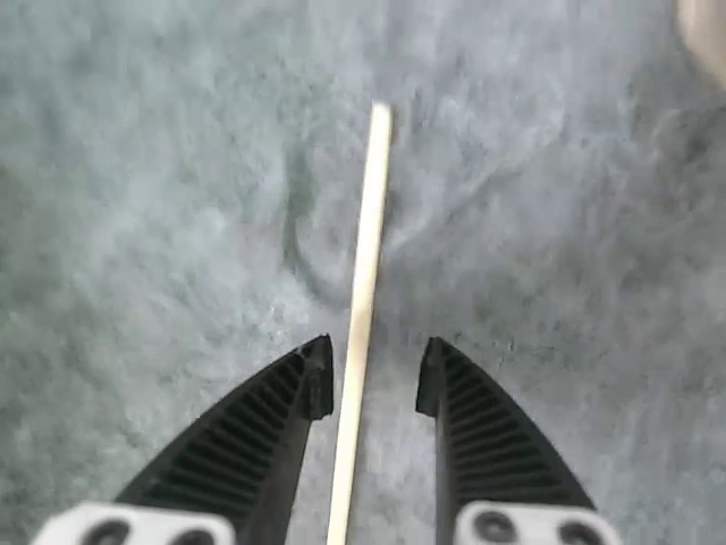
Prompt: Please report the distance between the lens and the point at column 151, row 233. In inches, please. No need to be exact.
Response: About 5in.

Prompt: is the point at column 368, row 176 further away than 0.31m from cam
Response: No

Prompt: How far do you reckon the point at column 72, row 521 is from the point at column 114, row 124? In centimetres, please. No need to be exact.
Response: Around 10cm.

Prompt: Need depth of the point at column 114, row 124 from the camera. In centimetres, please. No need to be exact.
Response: Roughly 13cm from the viewpoint.

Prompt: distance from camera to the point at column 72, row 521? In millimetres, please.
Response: It's 71mm away.

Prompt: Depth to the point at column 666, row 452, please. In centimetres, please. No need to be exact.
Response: Depth: 15cm.

